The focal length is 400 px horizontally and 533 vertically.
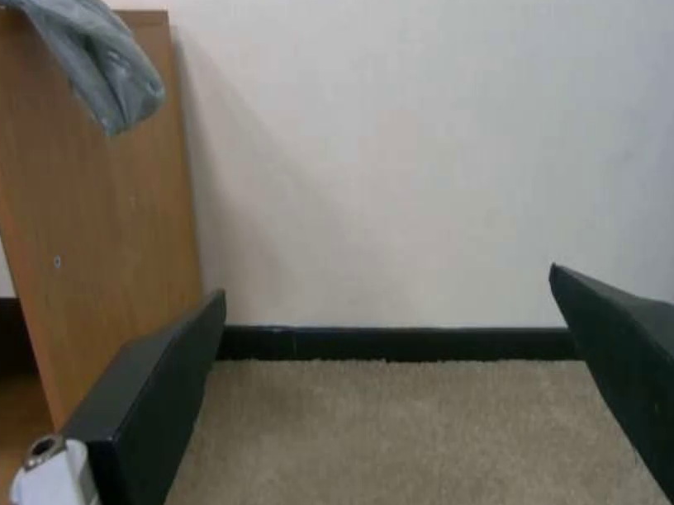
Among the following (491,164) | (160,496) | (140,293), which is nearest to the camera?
(160,496)

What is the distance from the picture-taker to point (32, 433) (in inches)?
20.56

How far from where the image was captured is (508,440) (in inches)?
24.62

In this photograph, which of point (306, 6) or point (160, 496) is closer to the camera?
point (160, 496)

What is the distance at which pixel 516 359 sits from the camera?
74.8cm

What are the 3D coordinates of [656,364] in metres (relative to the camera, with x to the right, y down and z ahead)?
(0.066, 0.017, 0.079)

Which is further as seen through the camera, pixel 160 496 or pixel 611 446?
pixel 611 446

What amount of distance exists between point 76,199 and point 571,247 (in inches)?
28.11

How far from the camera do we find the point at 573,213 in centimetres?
65.4

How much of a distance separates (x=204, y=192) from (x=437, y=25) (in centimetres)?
41.4

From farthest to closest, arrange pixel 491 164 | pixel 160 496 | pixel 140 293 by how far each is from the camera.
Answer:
pixel 491 164, pixel 140 293, pixel 160 496

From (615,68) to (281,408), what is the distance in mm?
662

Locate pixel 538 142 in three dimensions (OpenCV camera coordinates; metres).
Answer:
(0.322, -0.132, 0.621)

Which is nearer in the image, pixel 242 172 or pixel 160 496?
pixel 160 496

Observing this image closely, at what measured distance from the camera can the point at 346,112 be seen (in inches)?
24.47

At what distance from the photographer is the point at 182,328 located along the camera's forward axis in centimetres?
10.2

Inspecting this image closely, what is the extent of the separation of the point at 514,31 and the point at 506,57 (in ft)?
0.09

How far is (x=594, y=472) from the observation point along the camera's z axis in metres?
0.58

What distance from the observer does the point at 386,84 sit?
605mm

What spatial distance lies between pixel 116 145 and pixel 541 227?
0.63 m

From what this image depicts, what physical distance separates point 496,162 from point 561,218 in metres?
0.14

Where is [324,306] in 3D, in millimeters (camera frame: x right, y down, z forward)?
(-23, 74, 732)

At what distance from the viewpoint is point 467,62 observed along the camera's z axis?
589mm
